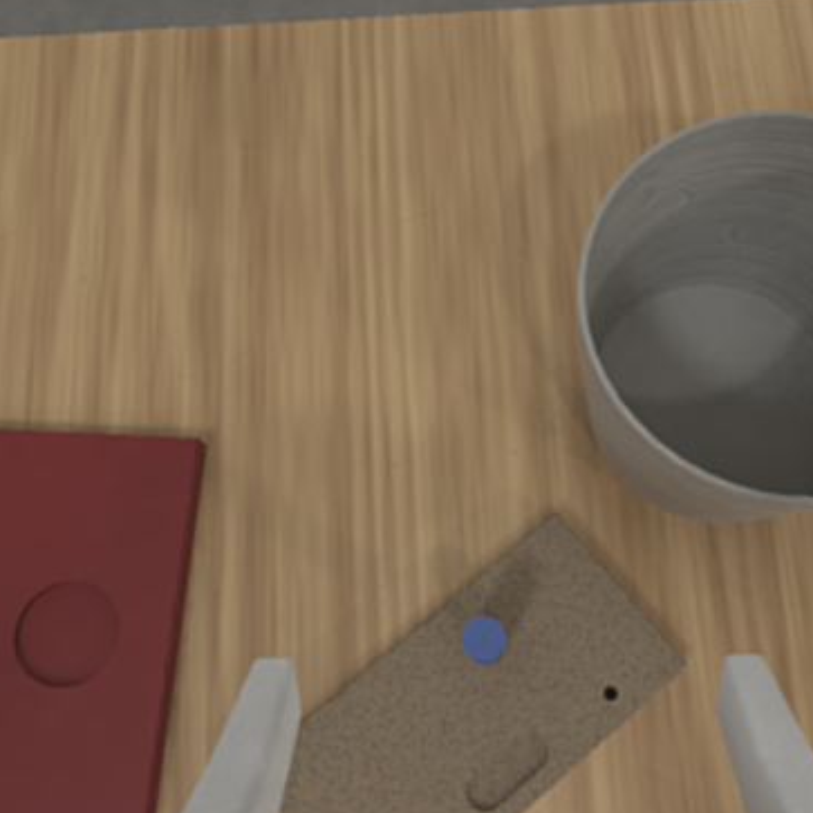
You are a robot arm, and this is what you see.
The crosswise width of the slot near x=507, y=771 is 1.2 cm.
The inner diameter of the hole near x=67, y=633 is 3.4 cm.
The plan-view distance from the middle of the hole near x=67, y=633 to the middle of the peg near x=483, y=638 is 13.5 cm.
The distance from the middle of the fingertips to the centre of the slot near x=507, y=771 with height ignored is 2.5 cm.
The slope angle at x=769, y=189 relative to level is 83 degrees.
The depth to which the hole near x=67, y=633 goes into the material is 0.3 cm.
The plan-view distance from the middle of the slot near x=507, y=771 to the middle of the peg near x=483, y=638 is 3.9 cm.
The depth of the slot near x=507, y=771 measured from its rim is 0.3 cm.
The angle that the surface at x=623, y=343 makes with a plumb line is 89 degrees.
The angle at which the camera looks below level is 72 degrees.
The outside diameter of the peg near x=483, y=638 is 1.2 cm.
